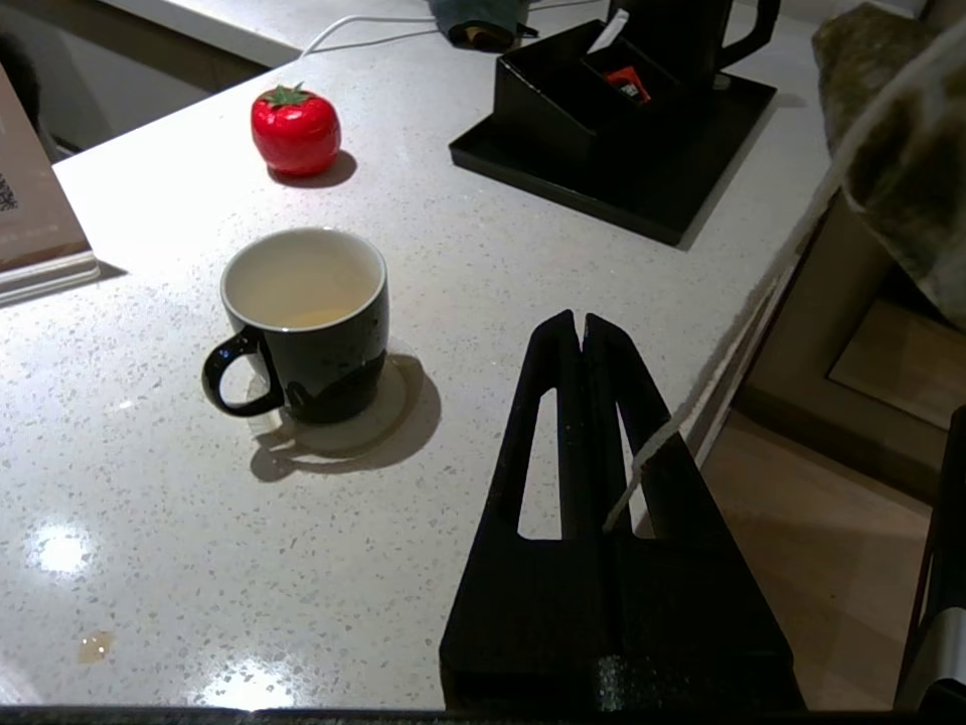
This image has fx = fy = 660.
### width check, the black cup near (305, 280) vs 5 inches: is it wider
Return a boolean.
False

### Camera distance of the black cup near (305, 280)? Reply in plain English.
Along the camera's viewing axis, the black cup near (305, 280) is 15.6 inches out.

